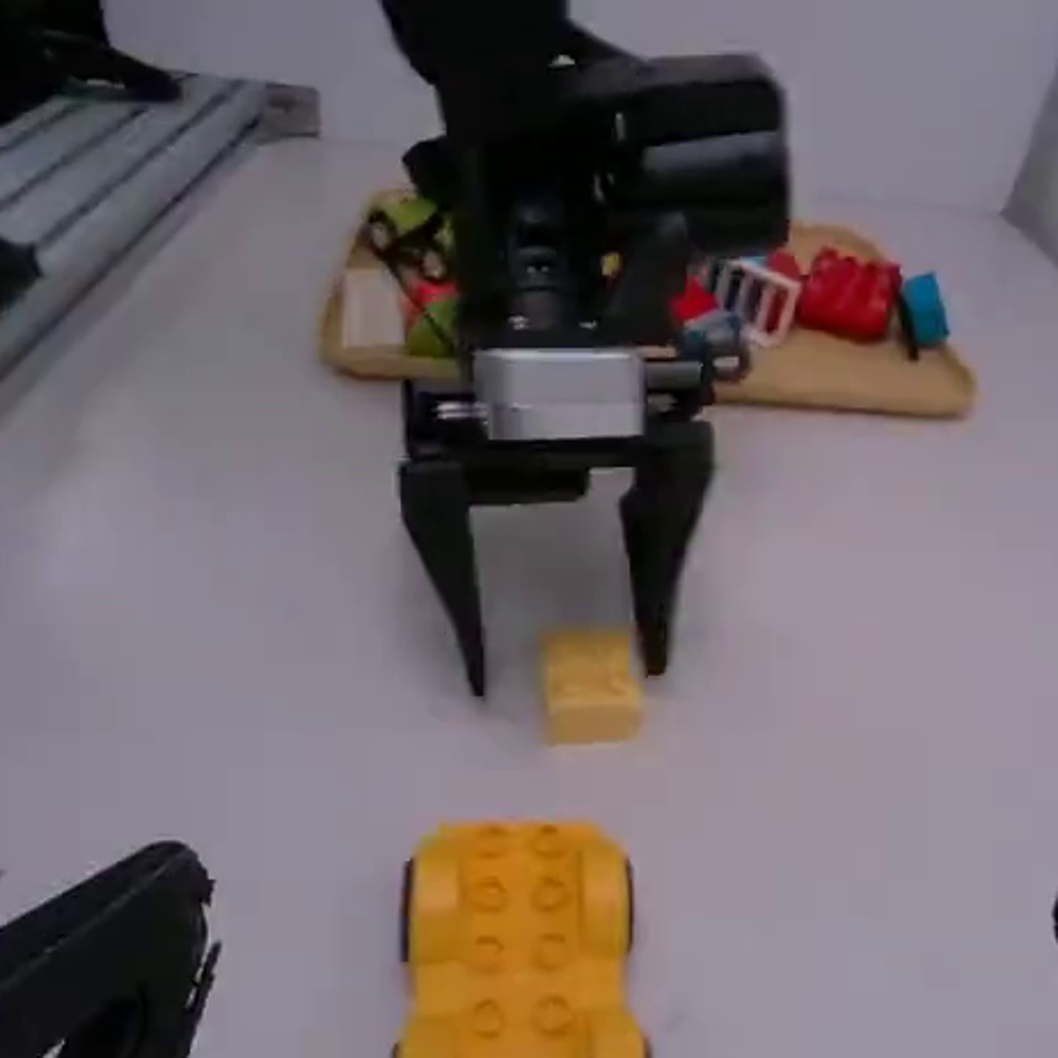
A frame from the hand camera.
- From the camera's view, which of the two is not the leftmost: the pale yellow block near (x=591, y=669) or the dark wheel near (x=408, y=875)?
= the pale yellow block
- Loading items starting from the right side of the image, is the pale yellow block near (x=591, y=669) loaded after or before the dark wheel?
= before
